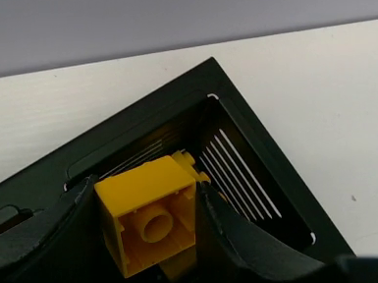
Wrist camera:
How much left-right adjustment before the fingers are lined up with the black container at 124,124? Left 0.4 inches.
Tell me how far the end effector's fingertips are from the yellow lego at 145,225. 0.7 inches.
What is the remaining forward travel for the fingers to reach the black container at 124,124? 1.1 inches.
